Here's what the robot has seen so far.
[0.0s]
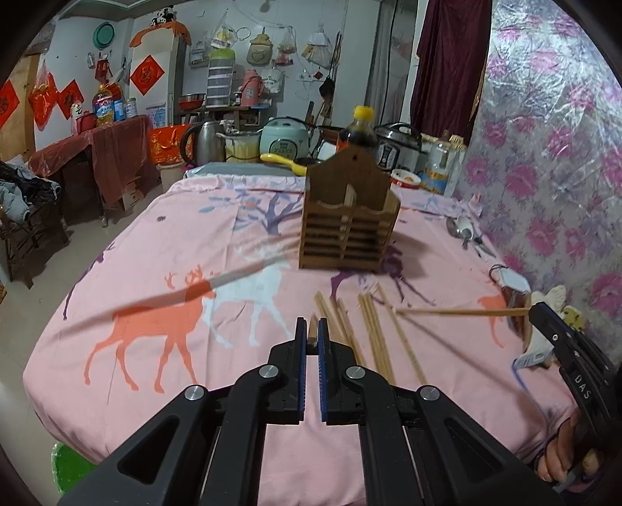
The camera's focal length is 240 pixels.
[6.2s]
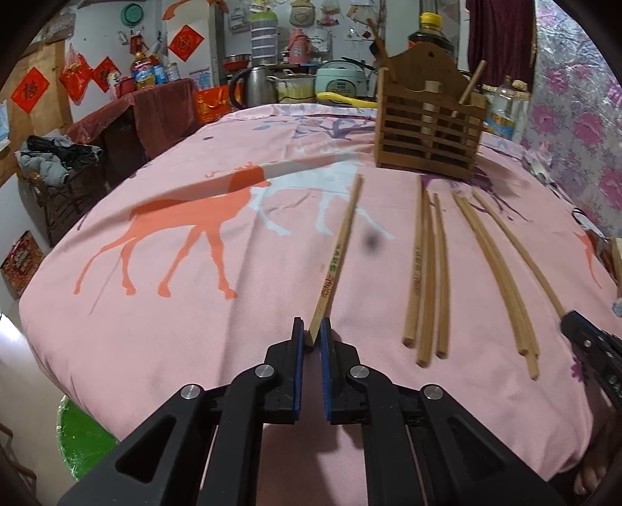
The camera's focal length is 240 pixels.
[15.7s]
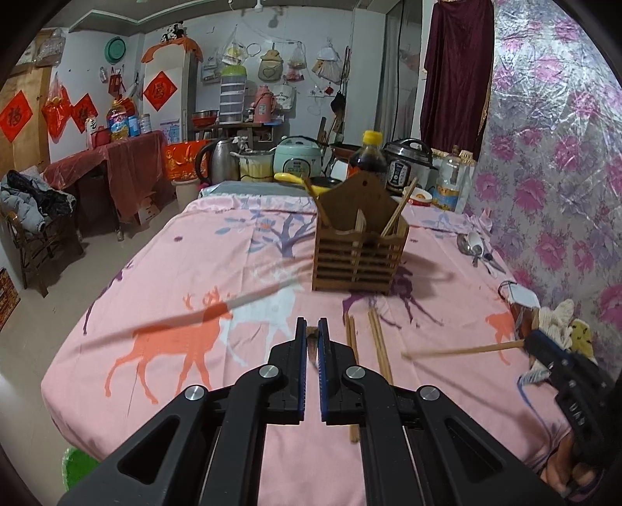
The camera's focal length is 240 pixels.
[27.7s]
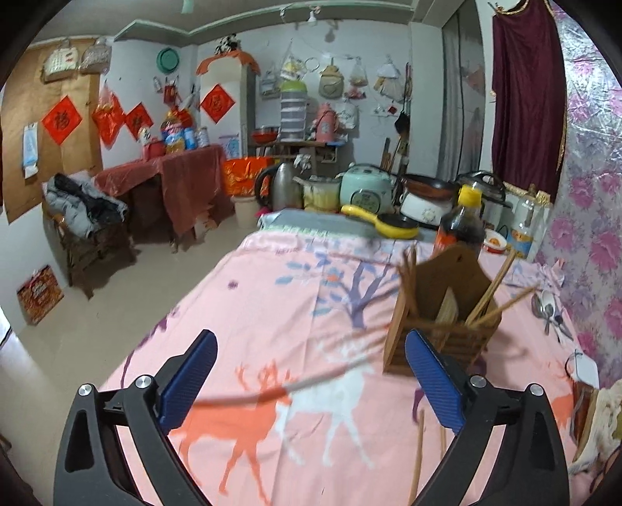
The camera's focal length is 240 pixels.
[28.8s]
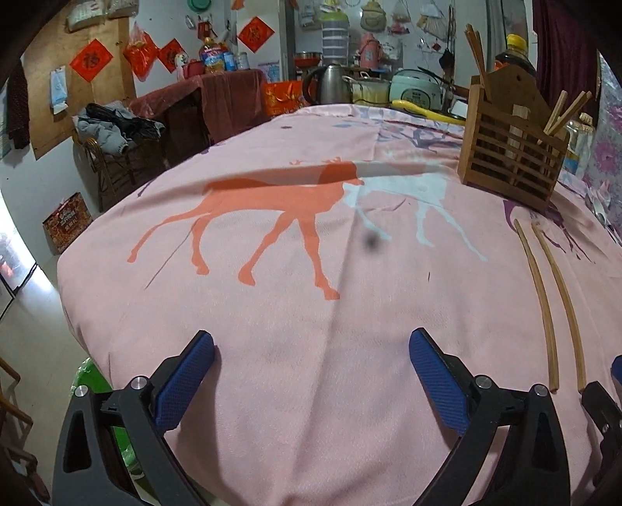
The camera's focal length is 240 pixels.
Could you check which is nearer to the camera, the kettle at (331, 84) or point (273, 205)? Point (273, 205), by the look of it.
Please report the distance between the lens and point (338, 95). 82.0 centimetres from the camera.
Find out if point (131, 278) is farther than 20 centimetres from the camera No
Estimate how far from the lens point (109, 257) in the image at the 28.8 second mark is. 16.0 centimetres, roughly.
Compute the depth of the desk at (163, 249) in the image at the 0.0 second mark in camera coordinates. I'd estimate 38.7 centimetres.
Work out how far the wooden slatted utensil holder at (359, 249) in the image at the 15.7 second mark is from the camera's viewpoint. 37.6 centimetres from the camera.
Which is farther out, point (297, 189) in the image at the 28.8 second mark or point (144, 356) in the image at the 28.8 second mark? I think point (297, 189) in the image at the 28.8 second mark.
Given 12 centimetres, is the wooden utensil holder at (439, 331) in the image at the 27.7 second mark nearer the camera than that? No
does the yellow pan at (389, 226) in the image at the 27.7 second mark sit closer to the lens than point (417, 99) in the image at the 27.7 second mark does Yes
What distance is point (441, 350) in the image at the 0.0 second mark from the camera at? About 29.0 centimetres from the camera.
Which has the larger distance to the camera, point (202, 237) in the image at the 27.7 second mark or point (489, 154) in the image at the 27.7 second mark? Point (202, 237) in the image at the 27.7 second mark lies farther out.
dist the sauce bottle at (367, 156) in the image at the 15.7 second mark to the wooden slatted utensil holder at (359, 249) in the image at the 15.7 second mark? Around 16.5 centimetres, point to point.
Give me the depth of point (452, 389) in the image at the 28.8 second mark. It's about 6.6 centimetres away.
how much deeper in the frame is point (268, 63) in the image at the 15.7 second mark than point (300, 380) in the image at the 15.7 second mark That's about 167.7 centimetres.
